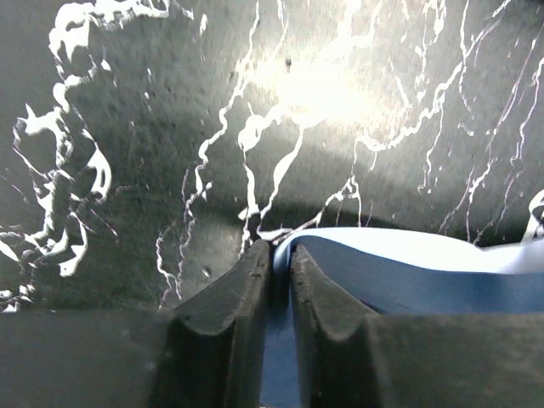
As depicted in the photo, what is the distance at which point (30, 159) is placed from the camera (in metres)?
0.204

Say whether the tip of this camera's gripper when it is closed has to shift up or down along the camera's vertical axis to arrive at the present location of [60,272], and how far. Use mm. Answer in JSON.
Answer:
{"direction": "down", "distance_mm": 22}

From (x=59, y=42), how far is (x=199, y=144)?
8.7 cm

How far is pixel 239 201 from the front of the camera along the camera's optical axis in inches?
8.92

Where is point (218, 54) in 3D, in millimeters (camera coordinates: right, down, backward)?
(-29, -83, -205)

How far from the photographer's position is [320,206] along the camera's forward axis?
0.772ft

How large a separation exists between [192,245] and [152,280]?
3.3cm

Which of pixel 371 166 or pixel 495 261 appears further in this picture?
pixel 495 261

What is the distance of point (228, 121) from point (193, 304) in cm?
14.7

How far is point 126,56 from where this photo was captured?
19.9 cm

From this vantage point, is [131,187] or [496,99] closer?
[131,187]

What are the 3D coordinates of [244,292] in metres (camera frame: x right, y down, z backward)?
(-0.007, 0.022, -0.092)

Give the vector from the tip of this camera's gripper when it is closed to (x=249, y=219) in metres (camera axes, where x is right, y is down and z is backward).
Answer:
(-0.016, -0.009, -0.081)

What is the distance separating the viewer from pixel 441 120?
0.766 feet

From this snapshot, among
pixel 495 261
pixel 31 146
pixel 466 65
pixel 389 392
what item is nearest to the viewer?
pixel 389 392

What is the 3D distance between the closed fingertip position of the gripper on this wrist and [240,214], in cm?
8.4

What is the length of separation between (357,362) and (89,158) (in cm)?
20.7

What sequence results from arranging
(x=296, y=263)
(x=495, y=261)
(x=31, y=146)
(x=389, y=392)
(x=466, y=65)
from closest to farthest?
(x=389, y=392) < (x=296, y=263) < (x=31, y=146) < (x=466, y=65) < (x=495, y=261)

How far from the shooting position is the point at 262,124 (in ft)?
0.714

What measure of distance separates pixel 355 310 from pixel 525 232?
0.251m

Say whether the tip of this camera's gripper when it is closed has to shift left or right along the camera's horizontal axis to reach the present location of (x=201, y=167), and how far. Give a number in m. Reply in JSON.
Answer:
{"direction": "left", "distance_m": 0.044}

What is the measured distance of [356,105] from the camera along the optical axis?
223 mm

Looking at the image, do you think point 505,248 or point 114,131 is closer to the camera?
point 114,131

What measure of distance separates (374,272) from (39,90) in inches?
8.67

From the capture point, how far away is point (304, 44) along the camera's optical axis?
210mm

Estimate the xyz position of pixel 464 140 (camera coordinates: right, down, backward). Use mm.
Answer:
(128, -42, -239)

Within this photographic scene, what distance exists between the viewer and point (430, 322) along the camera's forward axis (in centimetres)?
3.3
